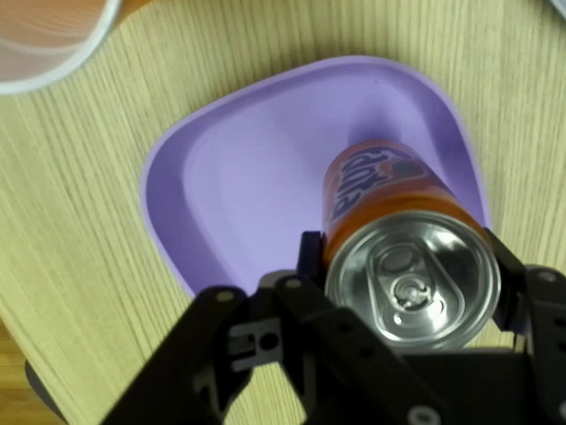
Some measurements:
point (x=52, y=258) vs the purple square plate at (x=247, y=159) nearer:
The purple square plate at (x=247, y=159)
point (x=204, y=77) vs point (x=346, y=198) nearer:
Point (x=346, y=198)
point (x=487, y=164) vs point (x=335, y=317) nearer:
Point (x=335, y=317)
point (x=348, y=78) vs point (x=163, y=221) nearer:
Point (x=348, y=78)
